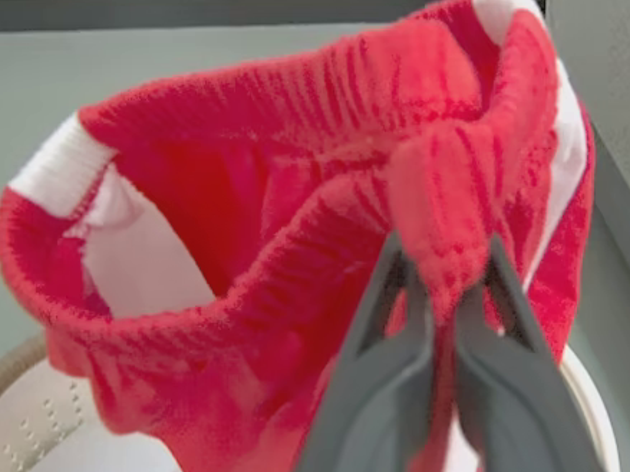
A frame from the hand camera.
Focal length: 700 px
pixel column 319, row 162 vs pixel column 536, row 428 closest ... pixel column 536, row 428
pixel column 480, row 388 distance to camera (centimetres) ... 7.8
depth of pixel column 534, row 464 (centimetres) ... 6.6
